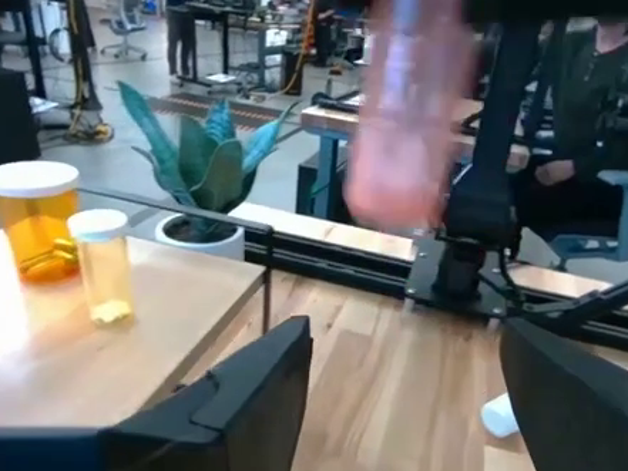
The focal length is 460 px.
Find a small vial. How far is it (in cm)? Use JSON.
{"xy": [96, 225], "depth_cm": 23.8}
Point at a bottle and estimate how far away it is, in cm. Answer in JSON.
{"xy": [30, 185], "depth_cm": 26.3}
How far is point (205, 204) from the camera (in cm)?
49.2
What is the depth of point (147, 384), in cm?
22.7
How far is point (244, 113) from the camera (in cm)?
470.4
